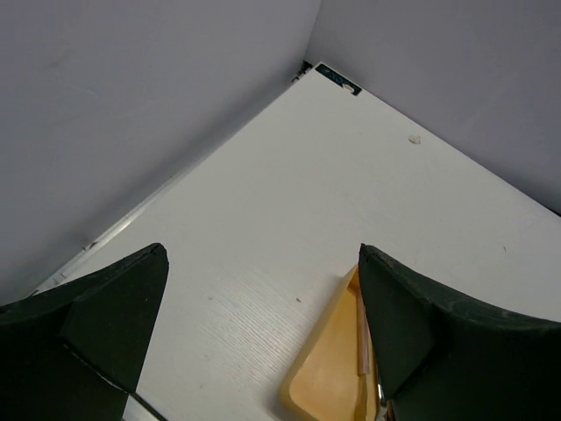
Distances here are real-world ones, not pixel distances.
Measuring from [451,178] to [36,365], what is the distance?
0.730 metres

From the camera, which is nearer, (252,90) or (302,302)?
(302,302)

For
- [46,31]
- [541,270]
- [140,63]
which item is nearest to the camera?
[46,31]

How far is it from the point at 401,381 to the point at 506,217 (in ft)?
2.264

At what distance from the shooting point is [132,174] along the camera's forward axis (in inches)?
18.92

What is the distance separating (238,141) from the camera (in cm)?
59.9

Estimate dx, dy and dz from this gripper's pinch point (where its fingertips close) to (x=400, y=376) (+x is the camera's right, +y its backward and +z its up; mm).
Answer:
(42, 51, -30)

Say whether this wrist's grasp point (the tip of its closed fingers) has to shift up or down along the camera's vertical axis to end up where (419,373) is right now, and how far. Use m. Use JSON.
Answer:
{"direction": "down", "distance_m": 0.023}

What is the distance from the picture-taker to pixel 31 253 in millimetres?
400

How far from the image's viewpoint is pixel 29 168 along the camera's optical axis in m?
0.328

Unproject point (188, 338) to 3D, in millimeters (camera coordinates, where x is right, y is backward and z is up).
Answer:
(-106, -423, -153)

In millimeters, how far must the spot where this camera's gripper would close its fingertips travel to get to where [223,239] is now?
358

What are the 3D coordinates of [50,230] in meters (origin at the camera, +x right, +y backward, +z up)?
(-0.265, -0.405, -0.019)

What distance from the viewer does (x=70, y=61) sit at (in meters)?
0.298

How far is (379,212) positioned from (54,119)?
18.89 inches

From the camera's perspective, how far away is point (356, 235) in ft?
1.821

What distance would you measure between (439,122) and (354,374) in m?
0.537

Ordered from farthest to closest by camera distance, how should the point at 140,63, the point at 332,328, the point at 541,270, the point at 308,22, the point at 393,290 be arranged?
1. the point at 308,22
2. the point at 541,270
3. the point at 332,328
4. the point at 140,63
5. the point at 393,290

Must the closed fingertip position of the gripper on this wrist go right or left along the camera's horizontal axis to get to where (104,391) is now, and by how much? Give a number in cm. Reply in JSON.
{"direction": "left", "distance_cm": 4.2}

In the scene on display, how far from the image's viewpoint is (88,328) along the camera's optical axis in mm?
88

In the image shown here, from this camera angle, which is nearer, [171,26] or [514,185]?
[171,26]

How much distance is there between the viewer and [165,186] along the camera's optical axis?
21.17 inches

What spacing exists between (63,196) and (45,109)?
0.120 meters

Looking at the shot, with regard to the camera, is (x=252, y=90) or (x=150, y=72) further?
(x=252, y=90)

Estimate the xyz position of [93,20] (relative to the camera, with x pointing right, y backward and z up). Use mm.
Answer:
(-156, -293, 166)

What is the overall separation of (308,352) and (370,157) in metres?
0.383

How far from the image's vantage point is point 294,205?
55.7 centimetres
